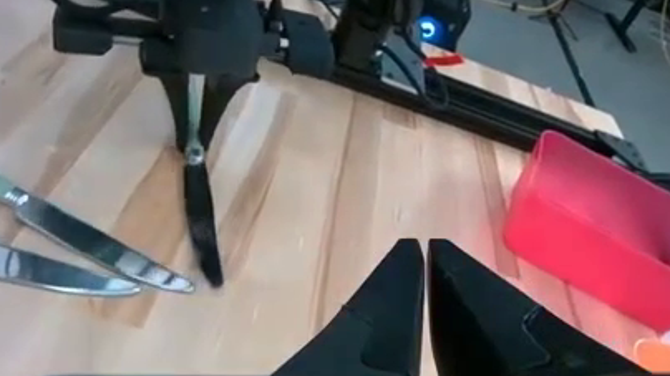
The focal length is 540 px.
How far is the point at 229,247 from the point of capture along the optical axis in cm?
37.6

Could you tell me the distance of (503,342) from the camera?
2.62 inches

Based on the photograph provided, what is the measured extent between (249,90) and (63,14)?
18.1 cm

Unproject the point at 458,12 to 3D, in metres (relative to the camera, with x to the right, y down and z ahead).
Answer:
(0.461, -0.654, 1.975)

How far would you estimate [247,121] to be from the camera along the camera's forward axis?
482mm

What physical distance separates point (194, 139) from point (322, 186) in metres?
0.106

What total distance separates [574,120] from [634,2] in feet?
15.175

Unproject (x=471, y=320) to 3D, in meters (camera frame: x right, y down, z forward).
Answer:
(0.019, 0.019, 0.076)

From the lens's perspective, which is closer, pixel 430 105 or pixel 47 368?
pixel 47 368

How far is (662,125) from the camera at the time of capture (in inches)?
122.12

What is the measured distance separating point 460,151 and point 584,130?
220 millimetres

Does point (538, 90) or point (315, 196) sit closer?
point (315, 196)

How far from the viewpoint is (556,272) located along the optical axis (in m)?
0.457

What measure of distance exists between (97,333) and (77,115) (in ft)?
0.612

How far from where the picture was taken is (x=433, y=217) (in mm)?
467

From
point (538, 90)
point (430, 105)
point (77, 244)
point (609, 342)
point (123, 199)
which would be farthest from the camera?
point (538, 90)

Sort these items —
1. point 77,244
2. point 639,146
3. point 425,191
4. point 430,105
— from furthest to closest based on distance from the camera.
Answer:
1. point 639,146
2. point 430,105
3. point 425,191
4. point 77,244

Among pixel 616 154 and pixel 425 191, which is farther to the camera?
pixel 616 154

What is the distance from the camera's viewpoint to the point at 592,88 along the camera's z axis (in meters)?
3.145

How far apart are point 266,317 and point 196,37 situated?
0.179m

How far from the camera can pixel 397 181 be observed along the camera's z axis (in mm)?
488

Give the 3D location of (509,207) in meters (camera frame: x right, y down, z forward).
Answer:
(0.164, 0.018, 0.496)

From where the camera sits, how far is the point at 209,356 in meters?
0.316
